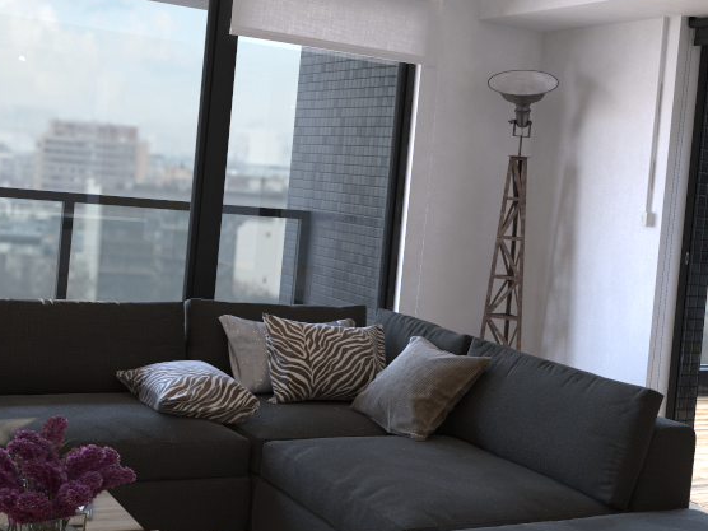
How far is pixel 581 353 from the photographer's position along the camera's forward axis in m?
5.21

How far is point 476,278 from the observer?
5545 millimetres

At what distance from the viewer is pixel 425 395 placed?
3862mm

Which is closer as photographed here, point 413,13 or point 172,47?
point 172,47

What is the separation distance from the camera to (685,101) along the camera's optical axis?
15.6ft

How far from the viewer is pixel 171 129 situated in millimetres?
4861

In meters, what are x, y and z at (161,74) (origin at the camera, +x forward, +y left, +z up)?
(4.81, 0.81, 0.81)

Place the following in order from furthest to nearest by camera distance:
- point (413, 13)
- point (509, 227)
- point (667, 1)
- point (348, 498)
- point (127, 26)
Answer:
point (509, 227) → point (413, 13) → point (127, 26) → point (667, 1) → point (348, 498)

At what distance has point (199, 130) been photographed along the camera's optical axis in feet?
16.1

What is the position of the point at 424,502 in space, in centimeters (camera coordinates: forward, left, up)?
(306, -19, -64)

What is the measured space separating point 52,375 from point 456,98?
2337mm

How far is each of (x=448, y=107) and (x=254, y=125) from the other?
969 mm

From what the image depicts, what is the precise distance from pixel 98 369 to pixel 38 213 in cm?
83

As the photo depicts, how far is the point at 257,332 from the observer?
4.35 metres

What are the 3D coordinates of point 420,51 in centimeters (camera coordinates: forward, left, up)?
(526, -31, 101)

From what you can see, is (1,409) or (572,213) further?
(572,213)

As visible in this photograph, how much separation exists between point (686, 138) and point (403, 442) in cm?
200

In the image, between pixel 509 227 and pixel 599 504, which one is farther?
pixel 509 227

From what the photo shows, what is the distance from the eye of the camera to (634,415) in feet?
10.6

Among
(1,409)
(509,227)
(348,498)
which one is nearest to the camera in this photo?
(348,498)

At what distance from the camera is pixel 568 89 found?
537 centimetres

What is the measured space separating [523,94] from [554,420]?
2.01 m

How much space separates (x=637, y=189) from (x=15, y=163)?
2613 millimetres
